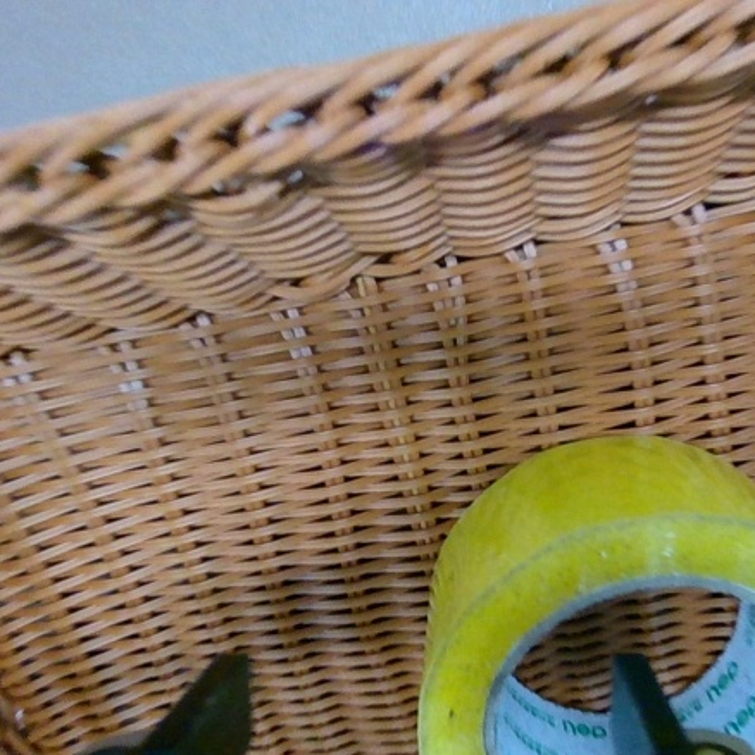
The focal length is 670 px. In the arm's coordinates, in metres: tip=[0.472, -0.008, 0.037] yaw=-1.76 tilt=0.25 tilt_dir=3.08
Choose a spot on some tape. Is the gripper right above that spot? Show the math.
Tape: at (604, 517)
Spot straight below the gripper: (432, 673)
Offset right in the image: about 0.038 m
Offset up in the image: about 0.046 m
Image right, in the arm's axes = (cos(yaw), sin(yaw)) = (cos(-1.76), sin(-1.76)) = (-0.188, -0.982)
Image up, in the arm's axes = (-sin(yaw), cos(yaw)) = (0.982, -0.188)
Move = offset right * image right + offset up * image up = 0.038 * (-0.188, -0.982) + 0.046 * (0.982, -0.188) = (0.038, -0.046) m
Goal = tip + move = (0.472, -0.008) + (0.038, -0.046) = (0.510, -0.054) m
Distance to move = sqrt(0.038^2 + (-0.046)^2) = 0.060 m
Lined up (within 0.02 m)? 0.060 >= 0.02, so no
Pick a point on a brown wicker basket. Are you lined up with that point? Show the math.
Brown wicker basket: at (245, 326)
Spot straight below the gripper: (432, 673)
Offset right in the image: about -0.046 m
Offset up in the image: about 0.080 m
Image right, in the arm's axes = (cos(yaw), sin(yaw)) = (cos(-1.76), sin(-1.76)) = (-0.188, -0.982)
Image up, in the arm's axes = (-sin(yaw), cos(yaw)) = (0.982, -0.188)
Move = offset right * image right + offset up * image up = -0.046 * (-0.188, -0.982) + 0.080 * (0.982, -0.188) = (0.087, 0.030) m
Goal = tip + move = (0.472, -0.008) + (0.087, 0.030) = (0.559, 0.022) m
Distance to move = sqrt(0.087^2 + 0.030^2) = 0.092 m
Lined up (within 0.02 m)? 0.092 >= 0.02, so no
